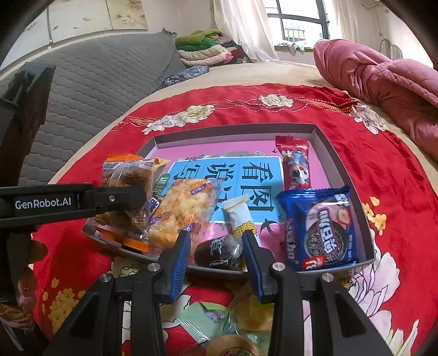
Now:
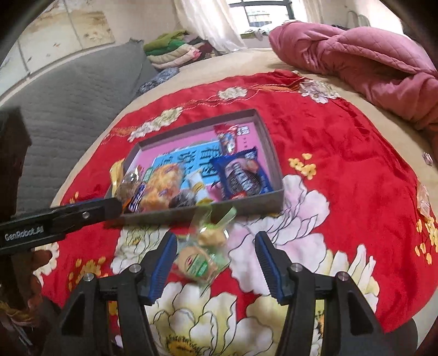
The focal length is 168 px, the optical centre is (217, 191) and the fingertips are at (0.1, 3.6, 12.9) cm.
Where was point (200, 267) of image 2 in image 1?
out of view
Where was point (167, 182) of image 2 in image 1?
[194, 211]
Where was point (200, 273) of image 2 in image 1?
out of view
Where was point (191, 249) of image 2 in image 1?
[231, 339]
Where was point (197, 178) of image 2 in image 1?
[244, 212]
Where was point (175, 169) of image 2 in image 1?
[208, 190]
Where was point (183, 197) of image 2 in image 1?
[225, 250]
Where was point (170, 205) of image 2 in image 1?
[198, 255]
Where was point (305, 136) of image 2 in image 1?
[371, 174]
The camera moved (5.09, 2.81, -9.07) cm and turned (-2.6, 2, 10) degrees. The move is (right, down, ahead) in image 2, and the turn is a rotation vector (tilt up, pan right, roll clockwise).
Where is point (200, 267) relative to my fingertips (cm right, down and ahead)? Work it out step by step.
Match in image 1: out of view, so can't triangulate
Estimated depth ≈ 16.0 cm
Right of the camera ≈ -1.7 cm
Down from the camera ≈ 7.8 cm
From the fingertips = (right, down, depth) - fingertips = (-1.7, 7.8, 16.0) - (0.1, 3.6, 12.9) = (-1.8, 4.2, 3.1) cm
Is that point where the fingertips would close? no
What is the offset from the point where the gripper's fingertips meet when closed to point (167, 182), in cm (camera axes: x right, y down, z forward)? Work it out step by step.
Match in image 1: (194, 211)
Lens distortion: small
With the camera's turn undone = (194, 211) rotated by (2.6, -2, -10) degrees = (191, 208)
Shift in y = 208 - 182 = 26 px
Pixels from centre = 208 - 191 = 17 px
Depth = (focal length · move down - pixels from centre · move ahead) / shift = (168 · 2.81 - 17 · (-9.07)) / 26 = (472.08 - (-154.19)) / 26 = 626.27 / 26 = 24.1 cm
Right of the camera ≈ -7.4 cm
Down from the camera ≈ -1.4 cm
From the fingertips = (right, down, depth) - fingertips = (-7.4, -1.4, 24.1) - (0.1, 3.6, 12.9) = (-7.5, -5.0, 11.2) cm
Is that point where the fingertips would close? no
